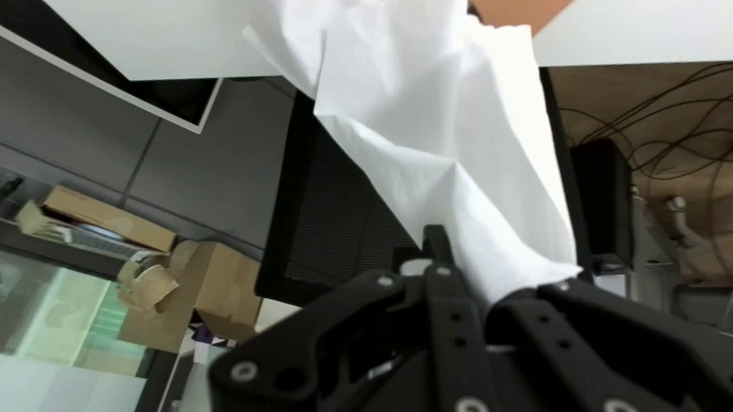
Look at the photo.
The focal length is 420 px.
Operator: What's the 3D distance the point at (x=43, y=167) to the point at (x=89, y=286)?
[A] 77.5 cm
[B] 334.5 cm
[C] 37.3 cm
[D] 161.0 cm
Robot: A
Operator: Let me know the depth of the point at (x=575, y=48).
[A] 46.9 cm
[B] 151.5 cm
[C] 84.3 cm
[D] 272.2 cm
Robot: A
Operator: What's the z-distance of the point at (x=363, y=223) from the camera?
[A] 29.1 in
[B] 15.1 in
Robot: A
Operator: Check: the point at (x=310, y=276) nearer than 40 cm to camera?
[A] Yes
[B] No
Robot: B
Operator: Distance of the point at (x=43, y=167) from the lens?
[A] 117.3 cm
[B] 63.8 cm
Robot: A
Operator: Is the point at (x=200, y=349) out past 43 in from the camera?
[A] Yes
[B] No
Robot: A
